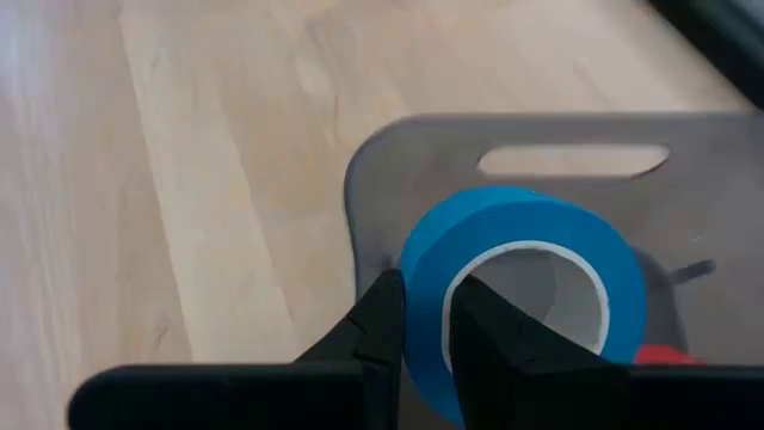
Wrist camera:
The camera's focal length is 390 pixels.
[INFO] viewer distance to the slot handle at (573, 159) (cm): 19.6
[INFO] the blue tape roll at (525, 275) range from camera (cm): 11.0
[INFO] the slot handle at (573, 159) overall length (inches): 3.6
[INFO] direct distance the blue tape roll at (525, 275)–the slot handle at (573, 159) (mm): 112
